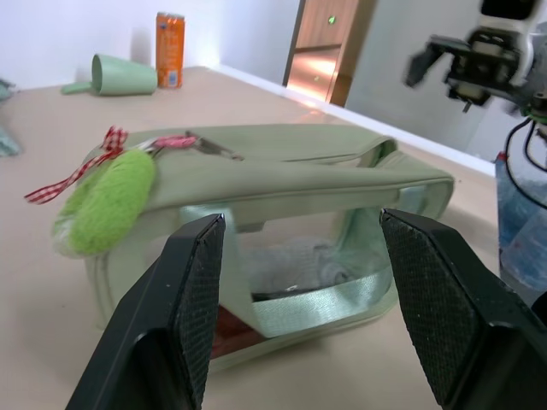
In this image, the depth of the green webbing strap at pixel (320,305) is roughly 24.0cm.
In this image, the depth of the surface at (306,308) is roughly 23.5cm.
In this image, the depth of the surface at (361,276) is roughly 27.1cm.
